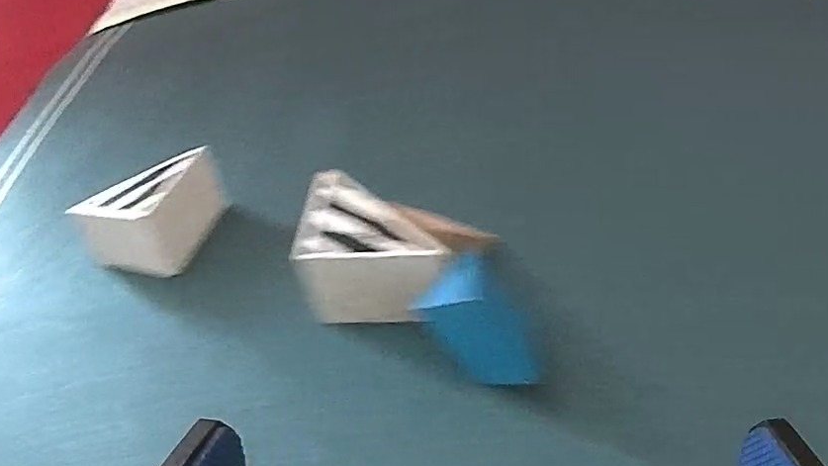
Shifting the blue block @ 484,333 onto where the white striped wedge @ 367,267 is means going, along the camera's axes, 3.3 cm left, 1.7 cm up and 1.3 cm forward.
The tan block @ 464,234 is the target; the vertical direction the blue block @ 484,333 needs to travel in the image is up.
